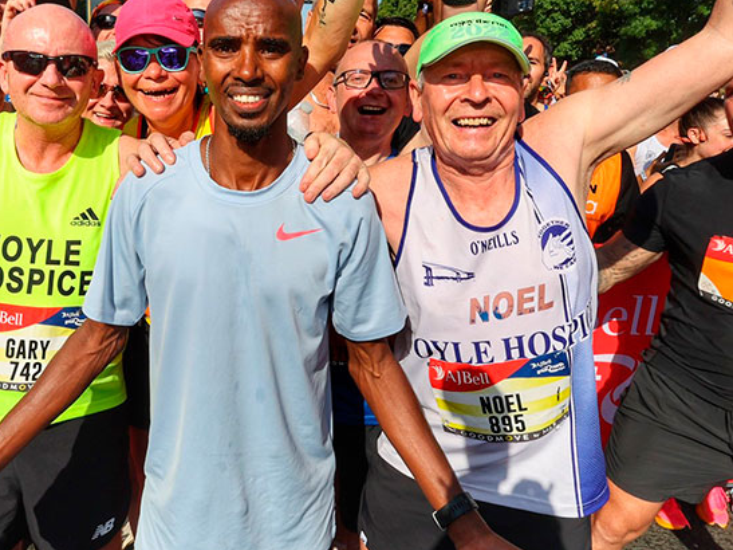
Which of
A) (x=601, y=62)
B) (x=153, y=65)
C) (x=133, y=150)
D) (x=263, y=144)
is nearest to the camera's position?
(x=263, y=144)

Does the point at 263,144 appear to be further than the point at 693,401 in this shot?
No

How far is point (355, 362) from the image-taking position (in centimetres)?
205

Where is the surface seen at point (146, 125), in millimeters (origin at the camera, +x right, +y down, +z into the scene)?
(-1007, -684, 2934)

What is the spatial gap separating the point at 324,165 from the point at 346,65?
1568 millimetres

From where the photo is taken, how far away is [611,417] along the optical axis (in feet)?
14.5

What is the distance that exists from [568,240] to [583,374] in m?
0.48

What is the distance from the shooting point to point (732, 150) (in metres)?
3.22

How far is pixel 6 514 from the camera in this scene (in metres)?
2.31

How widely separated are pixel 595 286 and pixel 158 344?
58.3 inches

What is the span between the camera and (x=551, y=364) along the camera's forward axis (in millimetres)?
2398

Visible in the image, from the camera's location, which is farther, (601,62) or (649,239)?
(601,62)

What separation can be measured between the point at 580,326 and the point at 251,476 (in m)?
1.23

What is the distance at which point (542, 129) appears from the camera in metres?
2.50

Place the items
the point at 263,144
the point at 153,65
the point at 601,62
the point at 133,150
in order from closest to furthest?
the point at 263,144, the point at 133,150, the point at 153,65, the point at 601,62

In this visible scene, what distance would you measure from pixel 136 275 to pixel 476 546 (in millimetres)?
1155

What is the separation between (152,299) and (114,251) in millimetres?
177

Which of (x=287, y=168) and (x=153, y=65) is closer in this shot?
(x=287, y=168)

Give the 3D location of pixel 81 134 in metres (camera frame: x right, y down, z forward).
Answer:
(-1.06, -0.52, 2.34)

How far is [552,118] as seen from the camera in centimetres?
251

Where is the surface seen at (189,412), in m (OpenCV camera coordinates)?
(-0.50, 0.39, 1.88)

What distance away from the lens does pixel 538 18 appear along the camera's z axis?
36763 mm

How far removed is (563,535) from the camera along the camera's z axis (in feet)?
8.31
